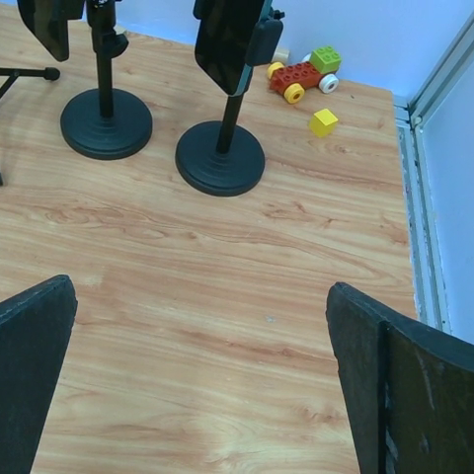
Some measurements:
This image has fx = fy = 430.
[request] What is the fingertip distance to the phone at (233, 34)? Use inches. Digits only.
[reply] 10.3
